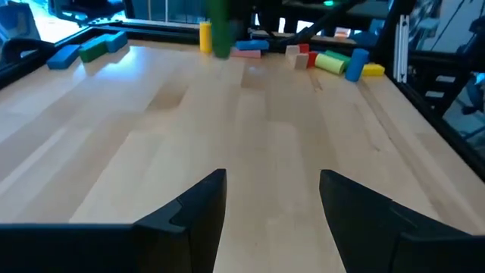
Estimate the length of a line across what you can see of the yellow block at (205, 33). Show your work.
Real size ≈ 6.4 cm
Opposite edges: (205, 22), (205, 52)
Size in pixels = 52 - 22 = 30 px
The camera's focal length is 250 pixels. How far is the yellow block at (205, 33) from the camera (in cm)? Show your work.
Distance from the camera = focal length × real size / size in pixels = 250 × 6.4 / 30 = 53.3 cm
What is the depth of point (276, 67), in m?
0.527
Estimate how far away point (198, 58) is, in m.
0.536
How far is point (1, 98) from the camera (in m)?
0.365
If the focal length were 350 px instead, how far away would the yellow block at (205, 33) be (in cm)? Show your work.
Distance from the camera = focal length × real size / size in pixels = 350 × 6.4 / 30 = 74.7 cm
